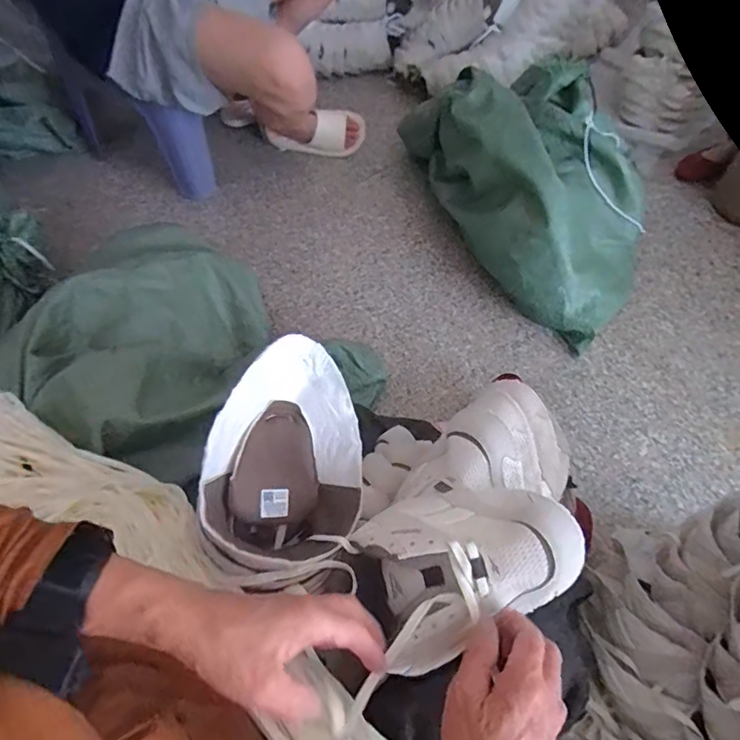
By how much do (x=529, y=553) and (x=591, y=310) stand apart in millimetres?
757

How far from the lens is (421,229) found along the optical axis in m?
1.215

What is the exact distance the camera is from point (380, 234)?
47.47 inches

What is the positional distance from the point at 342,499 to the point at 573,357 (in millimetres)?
739

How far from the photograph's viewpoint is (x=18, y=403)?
675 mm

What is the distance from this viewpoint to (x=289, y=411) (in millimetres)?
474

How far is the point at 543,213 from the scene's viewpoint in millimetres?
971

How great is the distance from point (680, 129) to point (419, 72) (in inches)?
29.48

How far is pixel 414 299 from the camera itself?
112.5 cm

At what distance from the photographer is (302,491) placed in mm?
482

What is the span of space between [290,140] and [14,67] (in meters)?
0.705

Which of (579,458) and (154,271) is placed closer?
(154,271)

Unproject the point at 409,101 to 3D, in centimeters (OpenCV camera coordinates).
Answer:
(12.0, -82.4, 149.0)

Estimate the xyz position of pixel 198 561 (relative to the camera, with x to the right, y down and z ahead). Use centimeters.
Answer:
(-15.5, 17.3, 44.0)

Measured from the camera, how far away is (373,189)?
1.284m

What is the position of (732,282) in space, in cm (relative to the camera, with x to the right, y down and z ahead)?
(85.8, -20.6, 114.8)

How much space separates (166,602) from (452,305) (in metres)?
0.922

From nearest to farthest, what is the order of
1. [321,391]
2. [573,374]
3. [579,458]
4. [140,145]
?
[321,391] < [579,458] < [573,374] < [140,145]

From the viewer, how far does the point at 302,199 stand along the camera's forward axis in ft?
4.141

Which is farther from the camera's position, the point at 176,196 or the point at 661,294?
the point at 176,196

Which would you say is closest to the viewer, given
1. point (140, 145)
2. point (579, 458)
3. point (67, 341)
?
point (67, 341)

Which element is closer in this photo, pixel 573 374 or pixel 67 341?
pixel 67 341

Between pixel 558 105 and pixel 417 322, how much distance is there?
550 millimetres
